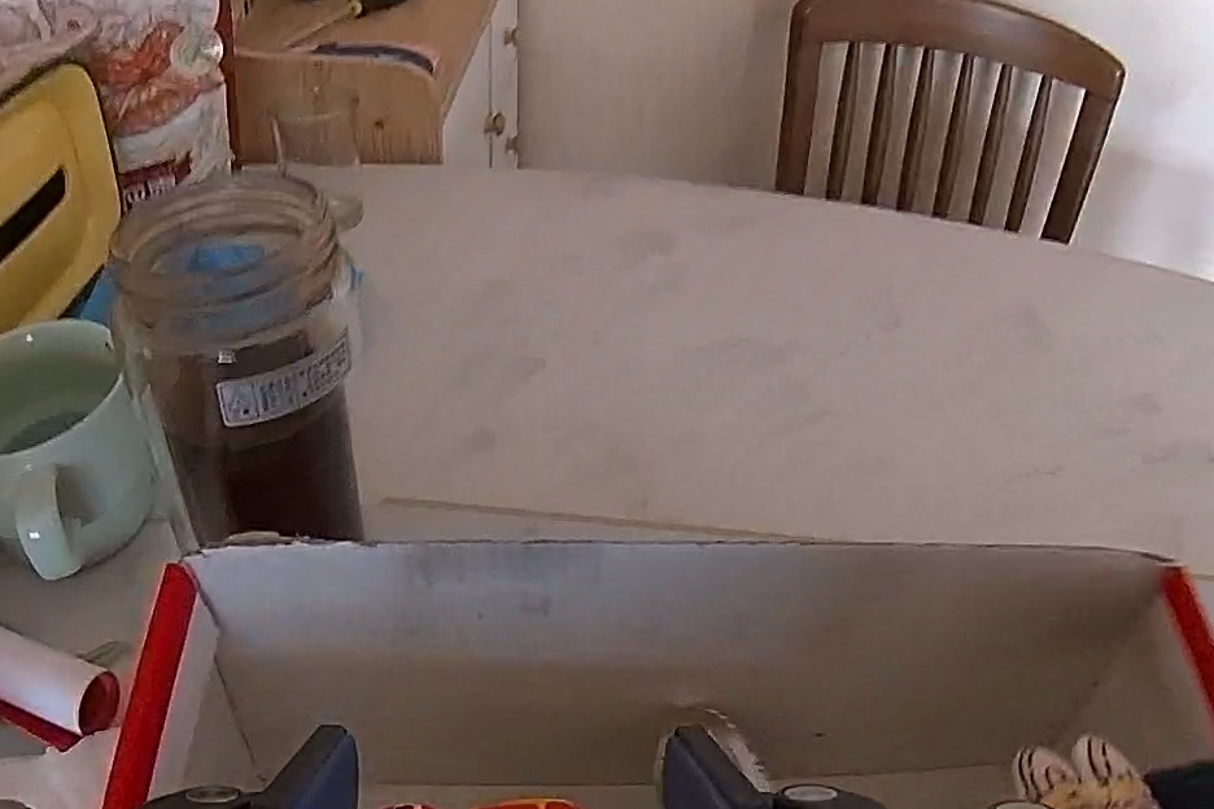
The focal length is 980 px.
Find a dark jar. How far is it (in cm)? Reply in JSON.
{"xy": [228, 320], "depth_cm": 21.8}
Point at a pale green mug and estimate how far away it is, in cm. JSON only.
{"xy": [83, 485], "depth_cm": 33.3}
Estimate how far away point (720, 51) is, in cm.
112.4
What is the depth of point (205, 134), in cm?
54.4
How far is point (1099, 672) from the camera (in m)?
0.266
